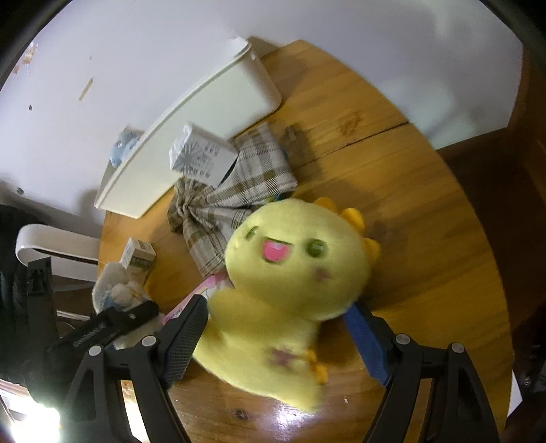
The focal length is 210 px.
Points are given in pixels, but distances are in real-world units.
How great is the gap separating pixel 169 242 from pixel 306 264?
0.639ft

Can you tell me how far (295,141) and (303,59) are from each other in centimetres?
17.9

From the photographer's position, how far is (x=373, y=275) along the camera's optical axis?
0.116 metres

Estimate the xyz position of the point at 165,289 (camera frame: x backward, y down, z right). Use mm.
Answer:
(-208, 57, -123)

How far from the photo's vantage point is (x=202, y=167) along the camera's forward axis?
15.6 cm

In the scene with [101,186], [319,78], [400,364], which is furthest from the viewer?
[101,186]

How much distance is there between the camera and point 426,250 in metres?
0.101

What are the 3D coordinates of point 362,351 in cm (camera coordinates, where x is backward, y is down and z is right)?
(-7.9, 5.1, 4.0)

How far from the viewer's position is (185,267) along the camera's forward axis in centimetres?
19.8

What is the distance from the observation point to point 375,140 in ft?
0.446

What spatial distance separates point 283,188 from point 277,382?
126mm

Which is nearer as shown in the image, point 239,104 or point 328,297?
point 328,297

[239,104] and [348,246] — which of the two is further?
[239,104]

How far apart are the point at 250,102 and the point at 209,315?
21.8cm

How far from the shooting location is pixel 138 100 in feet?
1.033

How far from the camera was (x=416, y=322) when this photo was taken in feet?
0.305

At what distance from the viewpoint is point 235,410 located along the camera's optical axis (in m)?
0.130
